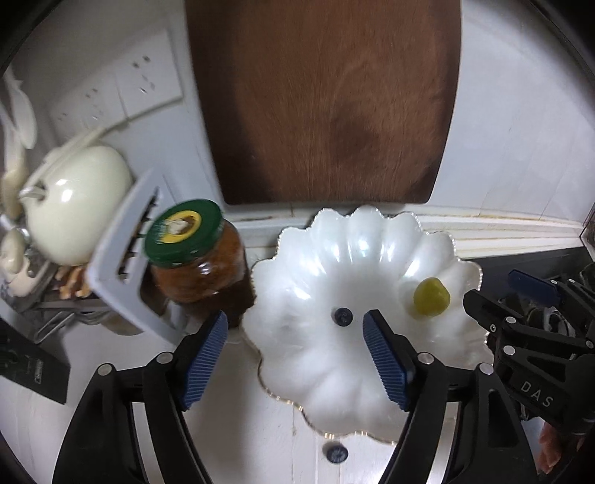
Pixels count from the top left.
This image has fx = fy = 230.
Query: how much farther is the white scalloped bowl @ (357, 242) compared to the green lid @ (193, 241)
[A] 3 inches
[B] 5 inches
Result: B
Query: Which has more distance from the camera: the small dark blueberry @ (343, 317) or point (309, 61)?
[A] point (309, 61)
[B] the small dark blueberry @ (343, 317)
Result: B
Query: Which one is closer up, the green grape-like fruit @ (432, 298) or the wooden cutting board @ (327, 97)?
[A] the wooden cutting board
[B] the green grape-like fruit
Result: A
